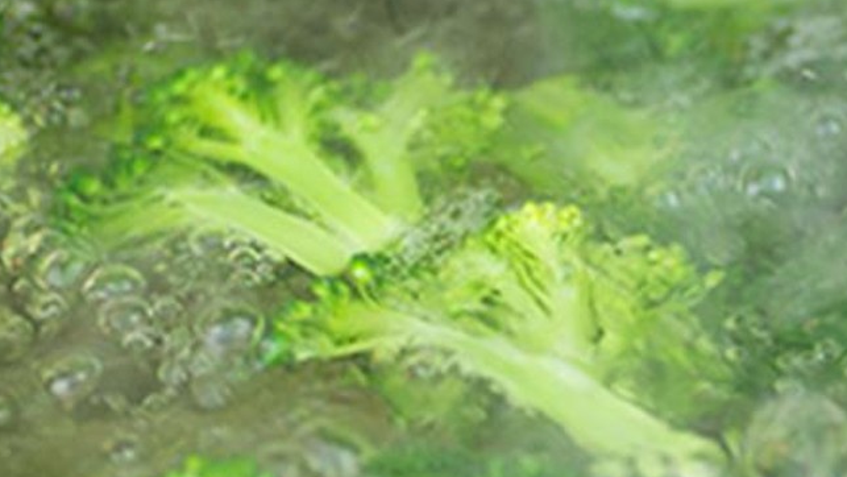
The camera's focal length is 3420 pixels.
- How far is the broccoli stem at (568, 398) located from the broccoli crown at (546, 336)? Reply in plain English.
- Looks like 1.2 cm.
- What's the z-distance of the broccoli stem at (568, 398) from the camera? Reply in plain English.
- That's 42.3 cm.
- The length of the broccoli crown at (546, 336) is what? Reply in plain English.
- I'd put the broccoli crown at (546, 336) at 5.1 cm.
